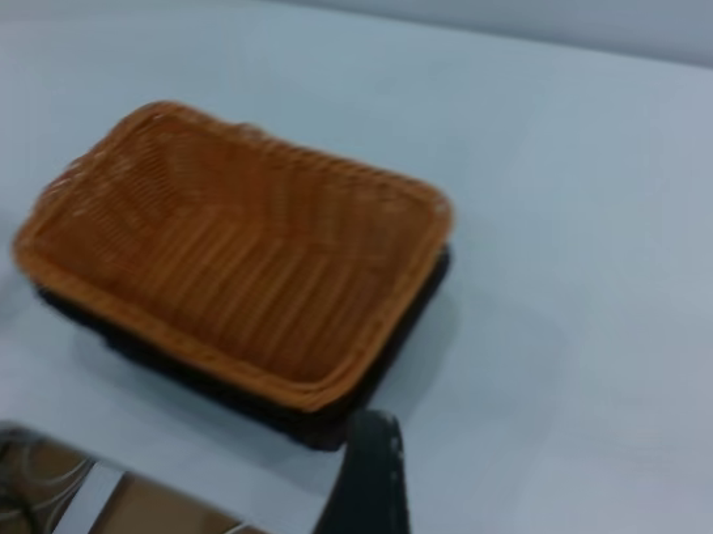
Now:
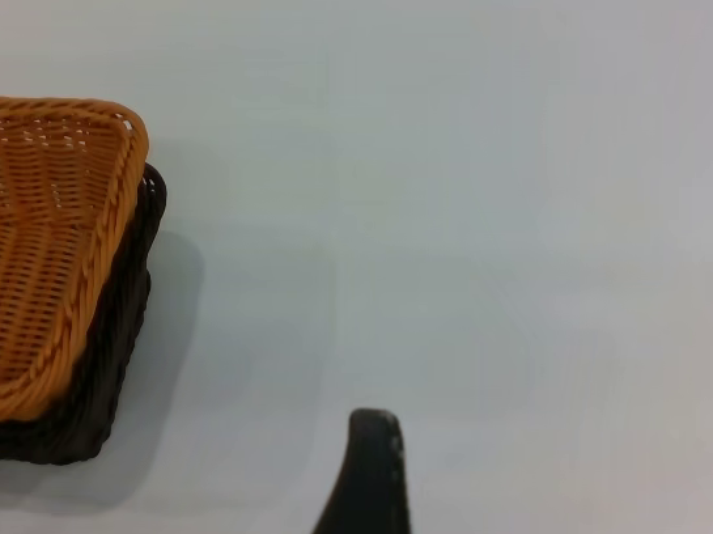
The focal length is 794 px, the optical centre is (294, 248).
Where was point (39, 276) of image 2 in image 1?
[336, 301]
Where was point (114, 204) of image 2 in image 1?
[414, 269]
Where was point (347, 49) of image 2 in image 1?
[650, 171]
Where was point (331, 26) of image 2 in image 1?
[640, 146]
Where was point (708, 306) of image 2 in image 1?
out of view
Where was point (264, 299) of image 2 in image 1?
[509, 374]
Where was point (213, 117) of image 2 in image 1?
[507, 202]
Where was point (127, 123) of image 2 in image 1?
[441, 206]
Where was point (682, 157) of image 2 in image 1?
out of view
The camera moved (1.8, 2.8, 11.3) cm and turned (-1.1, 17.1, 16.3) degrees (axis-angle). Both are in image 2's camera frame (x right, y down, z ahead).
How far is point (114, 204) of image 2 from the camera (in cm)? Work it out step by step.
Match in image 1: (414, 269)
Lens distortion: small
With the camera's turn undone = (414, 269) rotated by (1.1, -17.1, -16.3) degrees = (177, 253)
Disparity in x = 177 - 114 = 63 px
Pixels from centre = 177 - 294 = -117 px
Depth = (focal length * move right - pixels from centre * move ahead) / disparity = (794 * 1.8 - (-117) * 11.3) / 63 = (1429.2 - (-1322.1)) / 63 = 2751.3 / 63 = 43.7 cm
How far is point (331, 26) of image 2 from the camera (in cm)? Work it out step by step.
Match in image 1: (640, 146)
Lens distortion: small
With the camera's turn undone = (640, 146) rotated by (1.1, -17.1, -16.3) degrees = (347, 84)
Disparity in y = 84 - 26 = 58 px
Pixels from centre = 84 - 248 = -164 px
Depth = (focal length * move down - pixels from centre * move ahead) / disparity = (794 * 2.8 - (-164) * 11.3) / 58 = (2223.2 - (-1853.2)) / 58 = 4076.4 / 58 = 70.3 cm
